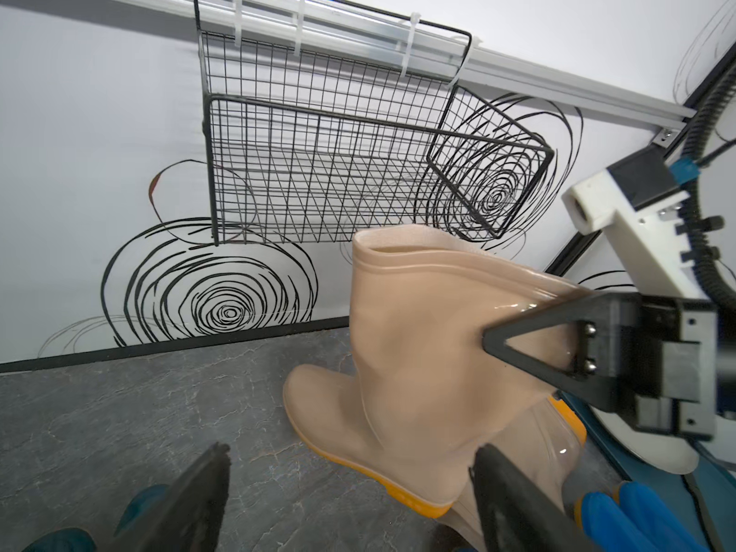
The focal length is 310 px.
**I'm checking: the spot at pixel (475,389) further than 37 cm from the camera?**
No.

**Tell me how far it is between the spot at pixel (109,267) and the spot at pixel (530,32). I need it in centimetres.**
59.3 cm.

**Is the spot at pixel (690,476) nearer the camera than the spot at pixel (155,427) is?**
No.

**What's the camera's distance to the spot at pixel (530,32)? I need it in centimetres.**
38.2 cm.

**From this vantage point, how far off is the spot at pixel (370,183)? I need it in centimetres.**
45.8 cm.

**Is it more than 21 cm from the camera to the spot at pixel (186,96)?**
Yes.

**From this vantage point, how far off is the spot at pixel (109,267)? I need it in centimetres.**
38.7 cm.

